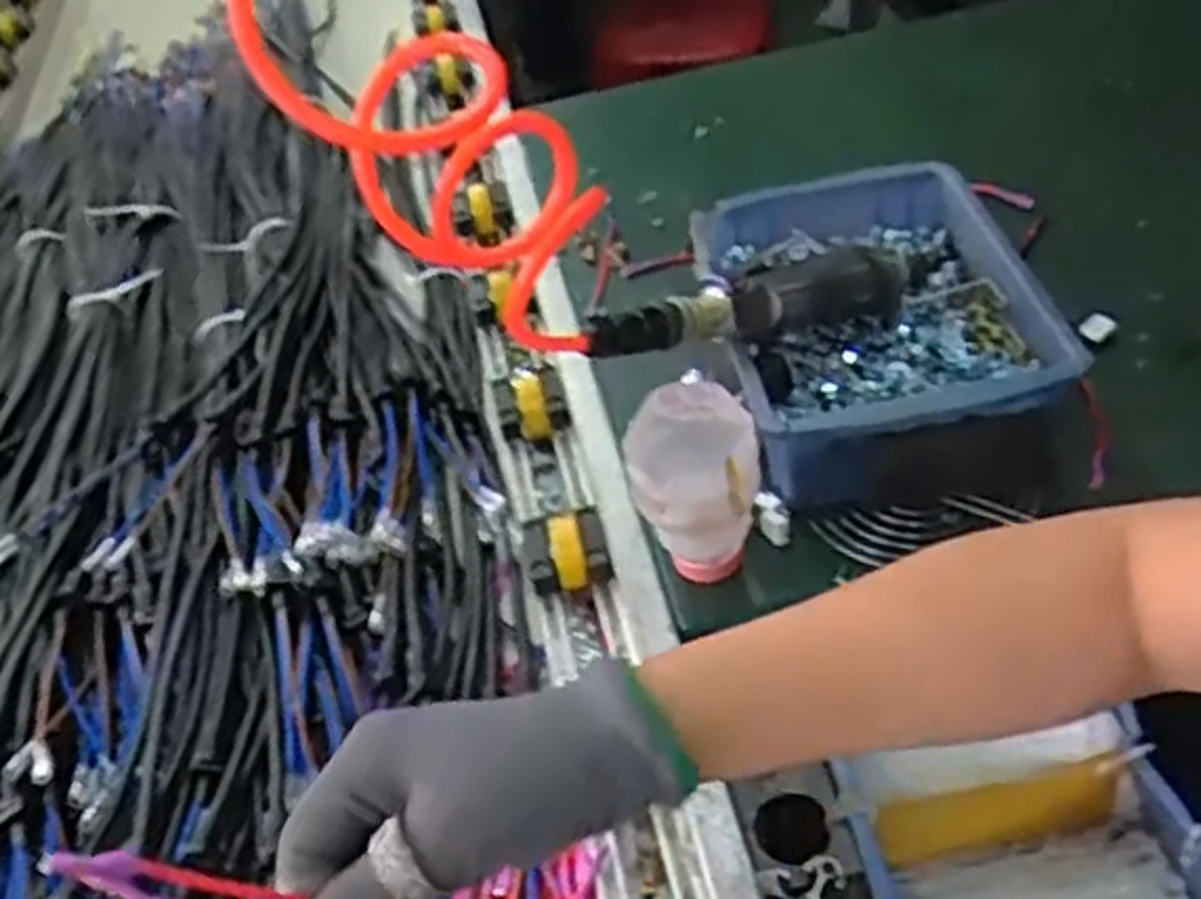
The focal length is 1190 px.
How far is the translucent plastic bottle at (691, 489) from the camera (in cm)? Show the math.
Edges: (692, 370), (692, 582)
Actual size ~ 11.4 cm
Apparent size = 582 - 370 = 212 px
Distance from the camera = focal length * actual size / apparent size = 1190 * 11.4 / 212 = 64.0 cm
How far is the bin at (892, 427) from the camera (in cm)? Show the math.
Edges: (730, 354), (1091, 354)
Actual size ~ 22.5 cm
Apparent size = 1091 - 730 = 361 px
Distance from the camera = focal length * actual size / apparent size = 1190 * 22.5 / 361 = 74.2 cm
